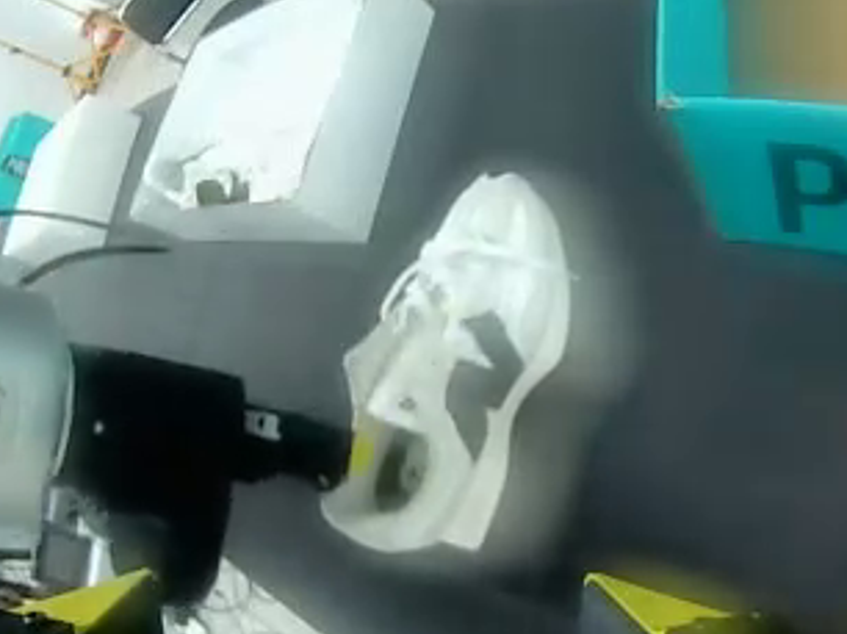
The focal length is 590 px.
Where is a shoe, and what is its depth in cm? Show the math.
Position in the image: (471, 325)
Edges: (374, 545), (527, 183)
Apparent span = √((527 − 374)² + (545 − 183)²) = 393 px
Physical span ≈ 27.6 cm
Depth = focal length × physical span ÷ apparent span = 590 × 27.6 ÷ 393 = 41.4 cm
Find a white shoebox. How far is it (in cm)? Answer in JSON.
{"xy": [275, 142], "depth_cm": 65.5}
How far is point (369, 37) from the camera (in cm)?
50.6
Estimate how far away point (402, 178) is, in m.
0.546
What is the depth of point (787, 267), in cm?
30.7
